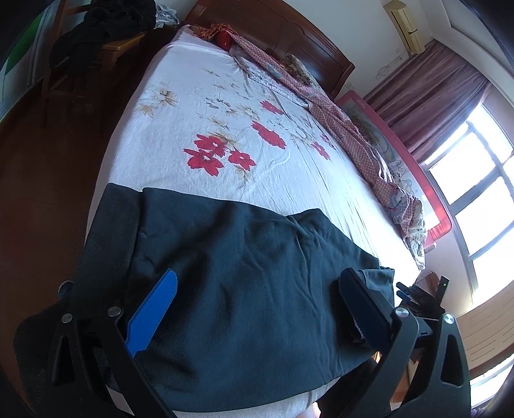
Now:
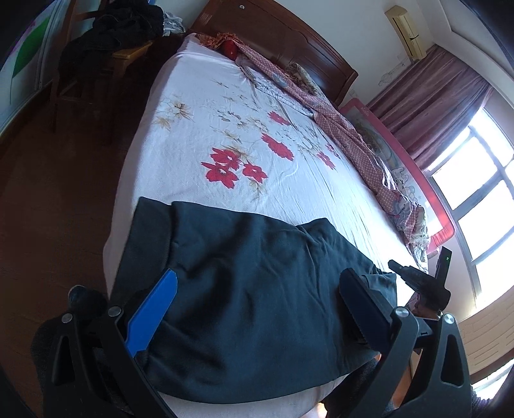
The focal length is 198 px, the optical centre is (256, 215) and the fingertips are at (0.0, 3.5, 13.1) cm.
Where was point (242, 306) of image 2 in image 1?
[218, 305]
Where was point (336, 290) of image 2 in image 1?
[330, 287]
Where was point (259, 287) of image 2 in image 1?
[239, 284]
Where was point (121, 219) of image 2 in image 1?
[93, 209]
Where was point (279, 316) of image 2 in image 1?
[263, 316]
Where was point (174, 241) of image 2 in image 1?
[142, 231]
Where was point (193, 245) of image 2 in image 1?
[164, 235]
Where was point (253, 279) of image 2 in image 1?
[233, 274]
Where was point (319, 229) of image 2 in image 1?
[311, 220]
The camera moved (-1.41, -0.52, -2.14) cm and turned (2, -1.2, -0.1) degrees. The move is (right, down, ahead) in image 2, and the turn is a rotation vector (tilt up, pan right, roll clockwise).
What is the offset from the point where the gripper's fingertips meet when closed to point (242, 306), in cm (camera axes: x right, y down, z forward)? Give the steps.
Same point in image 1: (218, 305)
Lens distortion: too large to triangulate
Estimated depth ≈ 15.2 cm
Right of the camera ≈ -1.2 cm
Down from the camera ≈ 7.5 cm
Offset = (right, down, depth) - fingertips = (-1.2, 7.5, 15.2) - (0.0, 3.5, 13.1) = (-1.2, 4.0, 2.1) cm
If I closed now, would that point be between the fingertips? no
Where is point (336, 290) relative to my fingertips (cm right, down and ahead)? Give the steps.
Same point in image 1: (330, 287)
Lens distortion: too large to triangulate
Estimated depth ≈ 26.1 cm
Right of the camera ≈ 11.8 cm
Down from the camera ≈ 11.1 cm
Offset = (right, down, depth) - fingertips = (11.8, 11.1, 26.1) - (0.0, 3.5, 13.1) = (11.8, 7.6, 13.0) cm
If I closed now, would that point be between the fingertips? no
